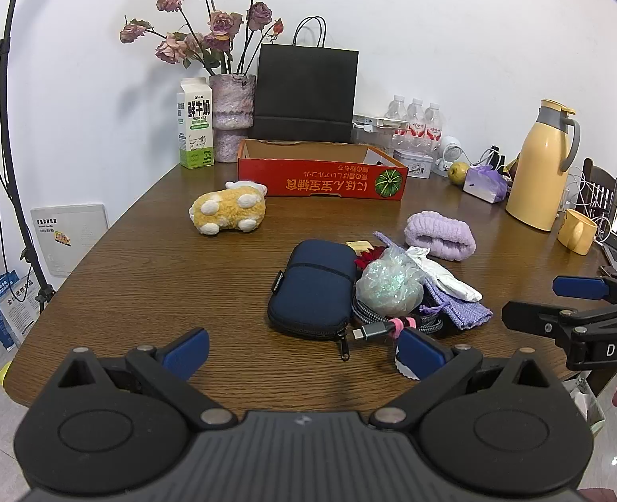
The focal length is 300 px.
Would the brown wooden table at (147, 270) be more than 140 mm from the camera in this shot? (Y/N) Y.
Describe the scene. A dark brown table stands in a room with white walls, with a vase of flowers, a carton, a black paper bag and a red box toward the back. A yellow and white plush toy, a dark zip case, cloths and a cable lie nearer the middle, and a yellow jug stands on the right. Black gripper parts with blue pads show in the foreground and at the right edge.
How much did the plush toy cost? The photo can't tell us that.
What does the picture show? A robot with black and blue grippers faces a brown wooden table holding assorted household items.
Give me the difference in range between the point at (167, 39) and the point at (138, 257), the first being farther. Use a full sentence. Depth-wise, the point at (167, 39) exceeds the point at (138, 257) by 142 mm.
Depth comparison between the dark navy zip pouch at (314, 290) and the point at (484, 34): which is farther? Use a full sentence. Out of the dark navy zip pouch at (314, 290) and the point at (484, 34), the one further from the camera is the point at (484, 34).
